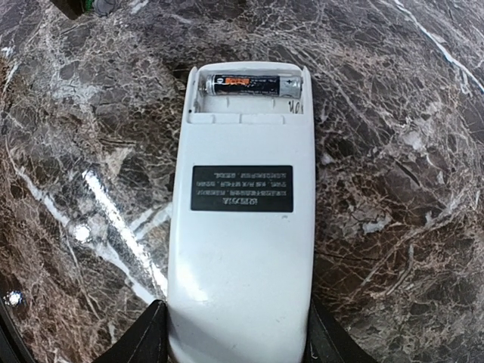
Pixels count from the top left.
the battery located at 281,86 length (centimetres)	4.2
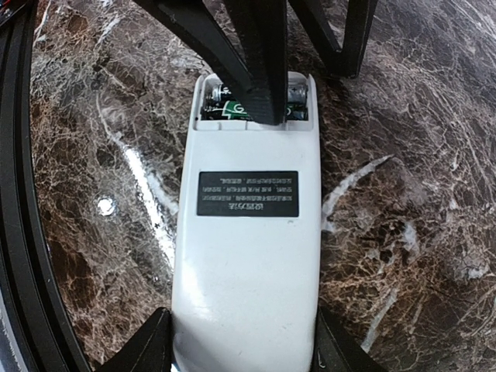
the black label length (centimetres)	3.6
